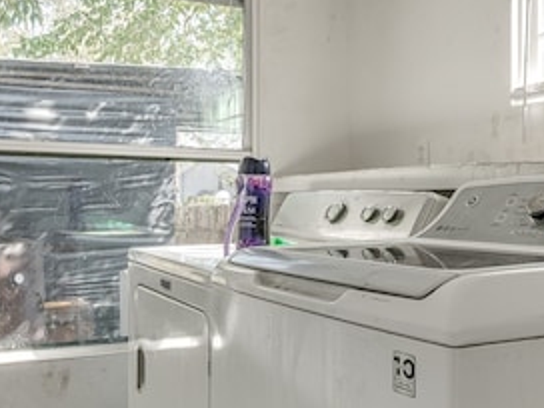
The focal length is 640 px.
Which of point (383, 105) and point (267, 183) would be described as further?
point (383, 105)

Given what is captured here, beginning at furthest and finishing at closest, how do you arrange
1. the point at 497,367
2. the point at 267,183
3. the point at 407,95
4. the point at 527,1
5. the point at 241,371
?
the point at 407,95
the point at 527,1
the point at 267,183
the point at 241,371
the point at 497,367

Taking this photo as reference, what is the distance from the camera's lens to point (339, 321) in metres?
0.92

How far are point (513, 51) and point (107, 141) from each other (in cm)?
150

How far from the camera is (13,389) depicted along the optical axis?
225 centimetres

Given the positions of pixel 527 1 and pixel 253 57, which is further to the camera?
pixel 253 57

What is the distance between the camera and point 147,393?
1.84m

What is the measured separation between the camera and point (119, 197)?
2.52 metres

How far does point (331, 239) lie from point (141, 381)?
0.76 meters

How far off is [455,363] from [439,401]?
0.05 m

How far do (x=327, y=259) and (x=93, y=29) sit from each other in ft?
5.88

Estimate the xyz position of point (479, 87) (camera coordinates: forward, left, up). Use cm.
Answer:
(236, -73, 41)

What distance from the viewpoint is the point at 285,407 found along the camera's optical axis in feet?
3.44

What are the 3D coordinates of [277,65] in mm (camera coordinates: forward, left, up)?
(2827, -15, 600)

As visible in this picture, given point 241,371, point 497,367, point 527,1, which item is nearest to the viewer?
point 497,367

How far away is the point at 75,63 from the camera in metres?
2.46

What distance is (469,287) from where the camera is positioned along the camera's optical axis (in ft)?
2.60

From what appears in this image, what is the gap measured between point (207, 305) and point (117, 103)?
133 cm

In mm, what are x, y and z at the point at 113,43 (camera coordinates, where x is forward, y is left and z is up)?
(2534, 636, 633)

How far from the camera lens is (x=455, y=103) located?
8.05 feet

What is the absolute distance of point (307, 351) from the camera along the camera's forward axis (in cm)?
99

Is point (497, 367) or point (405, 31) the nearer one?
point (497, 367)

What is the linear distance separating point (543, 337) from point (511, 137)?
1.55 m
